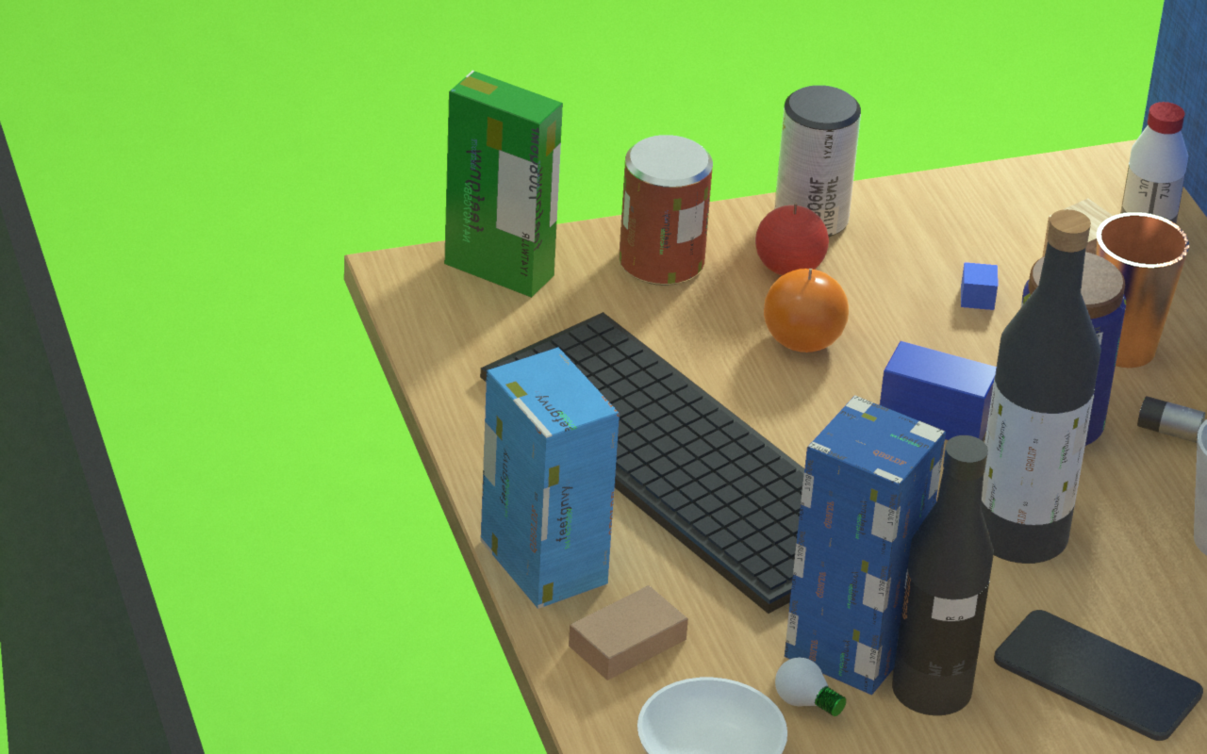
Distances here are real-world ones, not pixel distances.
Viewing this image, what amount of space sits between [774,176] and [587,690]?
2.07 metres

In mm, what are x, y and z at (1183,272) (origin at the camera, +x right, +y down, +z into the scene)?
(503, -90, 3080)

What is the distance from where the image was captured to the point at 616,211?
455.0 cm

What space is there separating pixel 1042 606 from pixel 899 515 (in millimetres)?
241

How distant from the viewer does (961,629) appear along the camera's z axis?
2575mm

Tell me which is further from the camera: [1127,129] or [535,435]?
[1127,129]

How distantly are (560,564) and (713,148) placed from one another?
204.9 centimetres

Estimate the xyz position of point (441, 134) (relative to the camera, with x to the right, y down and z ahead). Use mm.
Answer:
(-212, -319, 4668)

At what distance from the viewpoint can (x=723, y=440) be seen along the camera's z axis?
2.84m

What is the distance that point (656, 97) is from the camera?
4761mm

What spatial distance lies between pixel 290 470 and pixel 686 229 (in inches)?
48.15

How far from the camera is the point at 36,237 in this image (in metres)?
2.65

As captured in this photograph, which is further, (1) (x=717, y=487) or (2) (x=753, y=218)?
(2) (x=753, y=218)

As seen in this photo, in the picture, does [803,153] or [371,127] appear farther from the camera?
[371,127]

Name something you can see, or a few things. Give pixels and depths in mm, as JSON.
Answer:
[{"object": "keyboard", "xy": [690, 460], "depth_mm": 2819}, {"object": "bottle", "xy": [946, 589], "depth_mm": 2550}]

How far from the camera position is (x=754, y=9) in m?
4.95

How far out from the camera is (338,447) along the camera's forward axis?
163.41 inches

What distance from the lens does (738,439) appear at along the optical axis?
284.7 centimetres
